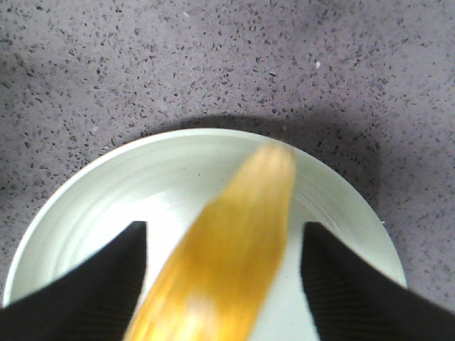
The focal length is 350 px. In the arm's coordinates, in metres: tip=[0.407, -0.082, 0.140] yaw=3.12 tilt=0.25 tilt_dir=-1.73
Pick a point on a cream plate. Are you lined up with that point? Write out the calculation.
Cream plate: at (158, 179)
Spot straight below the gripper: (226, 237)
Offset right in the picture ≈ -0.030 m
Offset up in the picture ≈ 0.014 m
Picture right, in the arm's axes = (cos(yaw), sin(yaw)) = (cos(3.12), sin(3.12)) = (-1.000, 0.022)
Picture up, in the arm's axes = (-sin(yaw), cos(yaw)) = (-0.022, -1.000)
Move = offset right * picture right + offset up * picture up = -0.030 * (-1.000, 0.022) + 0.014 * (-0.022, -1.000) = (0.030, -0.015) m
New position = tip + move = (0.407, -0.082) + (0.030, -0.015) = (0.437, -0.097) m
Distance to move = sqrt(0.030^2 + (-0.015)^2) = 0.034 m
Lined up (within 0.02 m)? 0.034 >= 0.02, so no
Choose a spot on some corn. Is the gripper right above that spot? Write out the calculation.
Corn: at (206, 296)
Spot straight below the gripper: (226, 237)
Offset right in the picture ≈ -0.007 m
Offset up in the picture ≈ -0.021 m
Picture right, in the arm's axes = (cos(yaw), sin(yaw)) = (cos(3.12), sin(3.12)) = (-1.000, 0.022)
Picture up, in the arm's axes = (-sin(yaw), cos(yaw)) = (-0.022, -1.000)
Move = offset right * picture right + offset up * picture up = -0.007 * (-1.000, 0.022) + (-0.021) * (-0.022, -1.000) = (0.007, 0.021) m
New position = tip + move = (0.407, -0.082) + (0.007, 0.021) = (0.414, -0.061) m
Distance to move = sqrt(0.007^2 + 0.021^2) = 0.022 m
Lined up (within 0.02 m)? 0.022 >= 0.02, so no
